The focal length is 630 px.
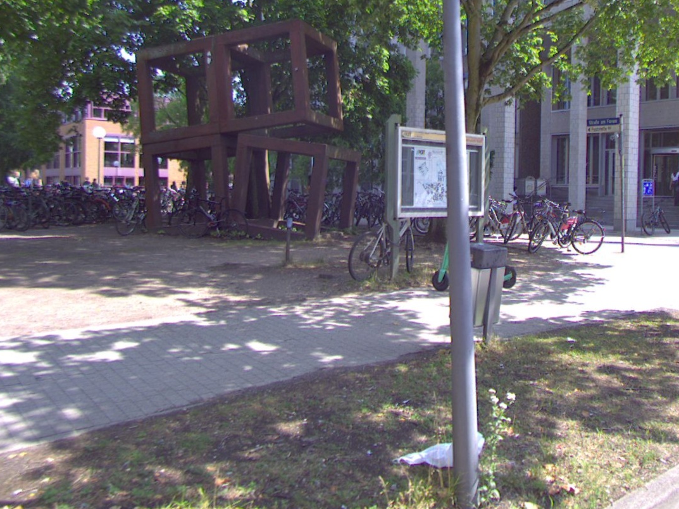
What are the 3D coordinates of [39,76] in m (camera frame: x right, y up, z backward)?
(-8.84, 5.09, -18.86)

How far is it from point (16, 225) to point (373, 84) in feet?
34.0

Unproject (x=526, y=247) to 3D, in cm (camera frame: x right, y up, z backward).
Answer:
(411, 15, -1350)

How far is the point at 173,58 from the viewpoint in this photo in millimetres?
15463

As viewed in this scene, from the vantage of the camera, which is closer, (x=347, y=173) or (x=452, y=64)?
(x=452, y=64)

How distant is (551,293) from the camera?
823cm

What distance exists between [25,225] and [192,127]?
6205 millimetres

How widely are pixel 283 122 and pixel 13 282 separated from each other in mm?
7111

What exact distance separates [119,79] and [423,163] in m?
10.0

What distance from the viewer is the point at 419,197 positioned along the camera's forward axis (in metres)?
9.00

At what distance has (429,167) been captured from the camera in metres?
9.08

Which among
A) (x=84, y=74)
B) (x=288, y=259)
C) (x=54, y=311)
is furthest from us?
(x=84, y=74)

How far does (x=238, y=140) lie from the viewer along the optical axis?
46.8 ft

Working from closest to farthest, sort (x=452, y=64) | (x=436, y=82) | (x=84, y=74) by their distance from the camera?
1. (x=452, y=64)
2. (x=84, y=74)
3. (x=436, y=82)

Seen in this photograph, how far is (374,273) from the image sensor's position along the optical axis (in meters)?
8.67

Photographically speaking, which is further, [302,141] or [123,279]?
[302,141]

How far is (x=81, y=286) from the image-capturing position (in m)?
8.03

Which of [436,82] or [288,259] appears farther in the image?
[436,82]

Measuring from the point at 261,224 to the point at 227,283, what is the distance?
19.2 ft

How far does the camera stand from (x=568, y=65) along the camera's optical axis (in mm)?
14784

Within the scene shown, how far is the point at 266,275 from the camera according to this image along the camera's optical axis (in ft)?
29.5

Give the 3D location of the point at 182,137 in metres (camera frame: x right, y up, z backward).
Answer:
(-3.65, 2.66, -14.83)

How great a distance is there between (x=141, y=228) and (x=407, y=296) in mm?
9587
